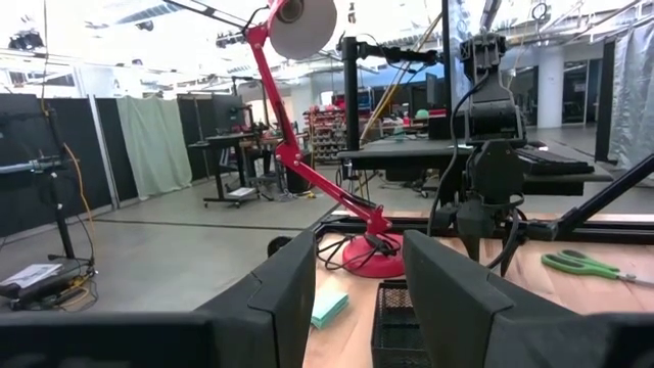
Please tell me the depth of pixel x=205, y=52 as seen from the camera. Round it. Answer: 5.3 meters
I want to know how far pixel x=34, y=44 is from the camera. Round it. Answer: 4.2 meters
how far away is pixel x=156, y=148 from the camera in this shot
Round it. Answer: 5.0 meters
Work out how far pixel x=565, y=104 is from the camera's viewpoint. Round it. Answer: 4.7 meters
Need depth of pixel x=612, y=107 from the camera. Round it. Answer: 4.2 meters
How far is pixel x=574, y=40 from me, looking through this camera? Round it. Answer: 4.5 meters
